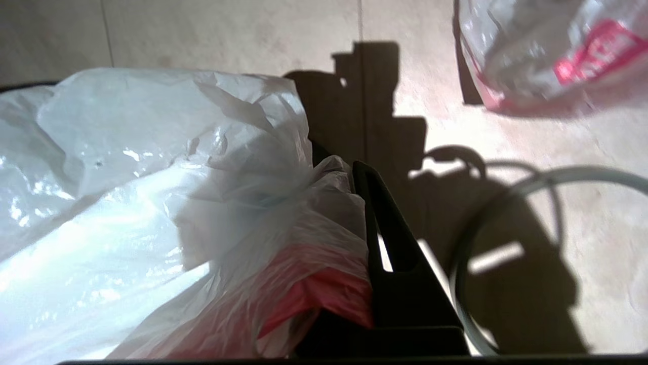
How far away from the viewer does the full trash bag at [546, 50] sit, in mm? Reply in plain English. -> The full trash bag at [546, 50] lies at roughly 191 mm from the camera.
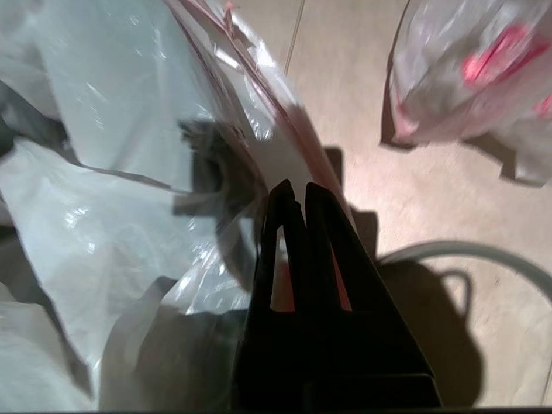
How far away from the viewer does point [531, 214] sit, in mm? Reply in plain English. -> Point [531, 214] lies at roughly 347 mm from the camera.
